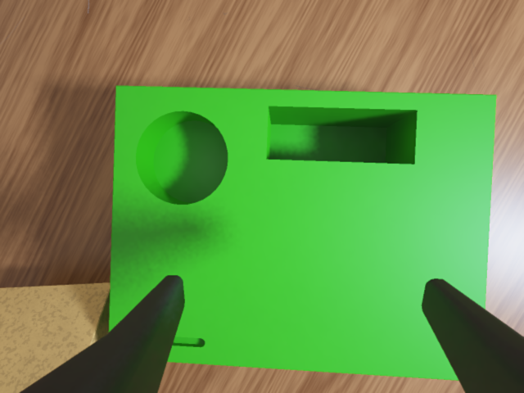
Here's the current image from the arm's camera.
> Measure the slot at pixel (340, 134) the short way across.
2.6 centimeters
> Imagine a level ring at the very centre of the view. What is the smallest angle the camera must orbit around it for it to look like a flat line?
87 degrees
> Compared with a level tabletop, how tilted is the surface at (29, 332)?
47 degrees
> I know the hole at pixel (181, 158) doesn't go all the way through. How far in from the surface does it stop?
2.5 centimeters
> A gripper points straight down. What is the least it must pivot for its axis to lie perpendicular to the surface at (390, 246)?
0 degrees
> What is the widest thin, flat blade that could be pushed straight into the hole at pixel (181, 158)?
4.7 centimeters
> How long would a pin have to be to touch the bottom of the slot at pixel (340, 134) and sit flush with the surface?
4.9 centimeters
